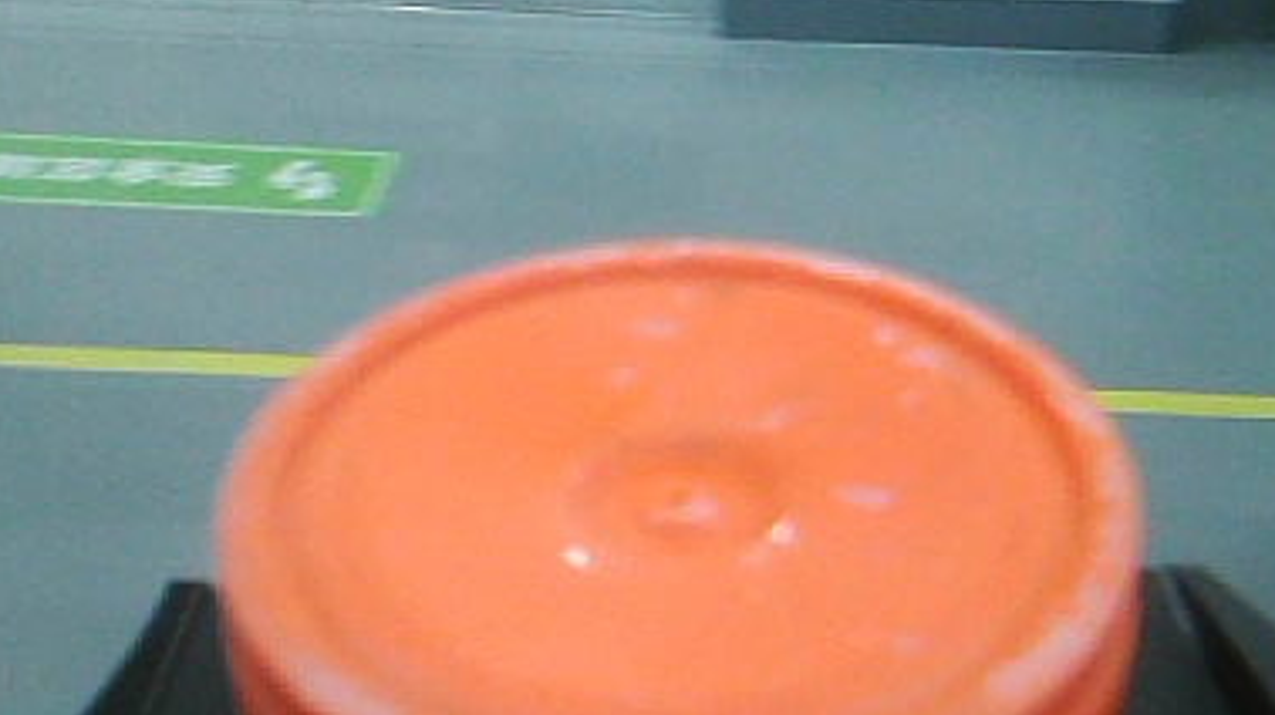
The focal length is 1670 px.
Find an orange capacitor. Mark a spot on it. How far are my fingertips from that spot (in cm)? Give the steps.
Where the fingertips would meet: pixel (661, 646), depth ≈ 12.0 cm
Orange capacitor: pixel (683, 581), depth ≈ 8.1 cm
Ahead = object depth - fingertip depth = 8.1 - 12.0 = -3.9 cm
Right of the fingertips ≈ 0.1 cm
Down from the fingertips ≈ -1.3 cm
Straight-line distance = √(ahead² + right² + down²) = √((-3.9)² + 0.1² + (-1.3)²) = 4.1 cm
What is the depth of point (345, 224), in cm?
263.1
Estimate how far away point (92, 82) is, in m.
3.174
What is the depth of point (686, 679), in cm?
7.6
